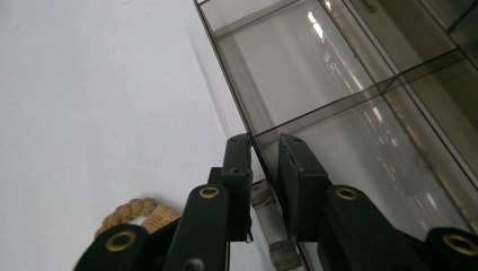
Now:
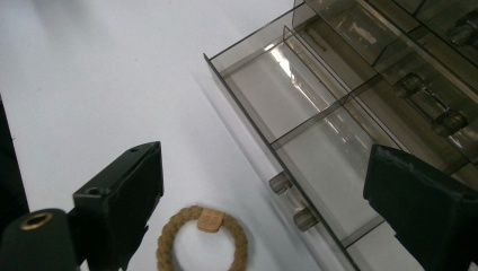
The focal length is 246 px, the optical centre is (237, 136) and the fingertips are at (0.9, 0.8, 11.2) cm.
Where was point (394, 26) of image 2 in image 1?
out of view
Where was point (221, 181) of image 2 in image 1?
[191, 172]
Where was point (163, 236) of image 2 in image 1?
[101, 230]
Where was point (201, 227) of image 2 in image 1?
[146, 228]
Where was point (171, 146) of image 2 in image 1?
[141, 115]
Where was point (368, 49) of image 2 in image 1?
[446, 0]
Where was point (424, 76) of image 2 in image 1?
out of view
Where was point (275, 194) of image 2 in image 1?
[252, 207]
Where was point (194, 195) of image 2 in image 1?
[154, 184]
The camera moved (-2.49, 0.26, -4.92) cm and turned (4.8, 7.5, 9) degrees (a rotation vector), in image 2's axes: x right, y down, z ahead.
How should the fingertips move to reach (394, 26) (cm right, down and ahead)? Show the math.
Same point in image 1: out of view, so can't triangulate
Depth by eye ≈ 12.4 cm
Right of the camera = (x - centre x) * depth / focal length = (394 - 237) * 12.4 / 246 = 7.9 cm
Down from the camera = (y - centre y) * depth / focal length = (26 - 136) * 12.4 / 246 = -5.5 cm
Offset = (right, down, depth) - fingertips = (7.9, -5.5, 12.4) - (0.9, 0.8, 11.2) = (7.0, -6.3, 1.2) cm
Between the fingers? no
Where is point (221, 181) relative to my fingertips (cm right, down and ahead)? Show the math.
Same point in image 1: (191, 172)
Lens distortion: small
Corrected for the turn = (191, 172) rotated by (-4.8, -7.5, -9) degrees = (164, 205)
Disparity in x = 164 - 221 = -57 px
Pixels from centre = 164 - 237 = -73 px
Depth = (focal length * move right - pixels from centre * move ahead) / disparity = (246 * (-2.49) - (-73) * (-4.92)) / (-57) = (-612.54 - 359.16) / (-57) = -971.7 / (-57) = 17.0 cm
Right of the camera = (x - centre x) * depth / focal length = (221 - 237) * 17.0 / 246 = -1.1 cm
Down from the camera = (y - centre y) * depth / focal length = (181 - 136) * 17.0 / 246 = 3.1 cm
Offset = (right, down, depth) - fingertips = (-1.1, 3.1, 17.0) - (0.9, 0.8, 11.2) = (-2.0, 2.3, 5.8) cm
Between the fingers? no
